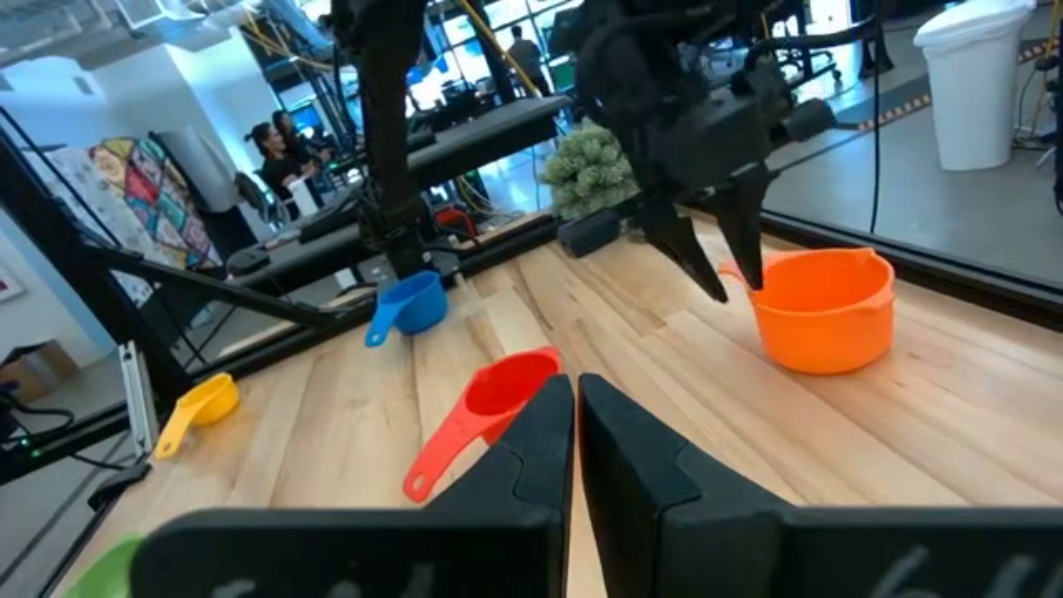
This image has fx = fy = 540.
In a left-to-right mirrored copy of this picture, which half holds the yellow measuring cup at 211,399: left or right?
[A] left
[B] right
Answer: [B] right
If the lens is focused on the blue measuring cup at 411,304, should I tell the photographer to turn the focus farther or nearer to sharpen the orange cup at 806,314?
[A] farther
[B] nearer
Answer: [B] nearer
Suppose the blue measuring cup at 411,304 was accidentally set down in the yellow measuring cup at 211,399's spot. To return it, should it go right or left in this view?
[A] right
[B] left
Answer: [A] right
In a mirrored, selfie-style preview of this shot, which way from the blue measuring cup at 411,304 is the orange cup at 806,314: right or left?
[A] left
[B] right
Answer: [A] left
